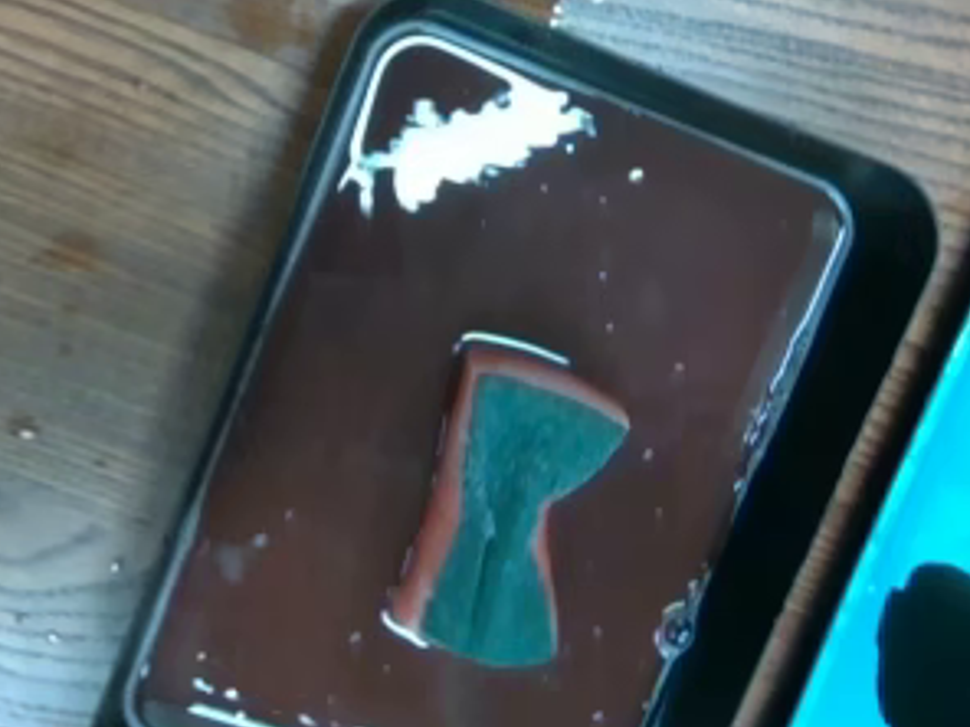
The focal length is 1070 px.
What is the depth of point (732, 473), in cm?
35.9
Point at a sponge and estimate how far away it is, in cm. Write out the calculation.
Location: (539, 427)
Endpoints: (467, 656), (553, 364)
Span in pixels = sqrt((553 - 467)^2 + (656 - 364)^2) = 304 px
Actual span: about 9.9 cm
Distance from the camera = focal length * actual span / span in pixels = 1070 * 9.9 / 304 = 34.8 cm
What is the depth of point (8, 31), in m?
0.33
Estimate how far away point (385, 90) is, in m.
0.33
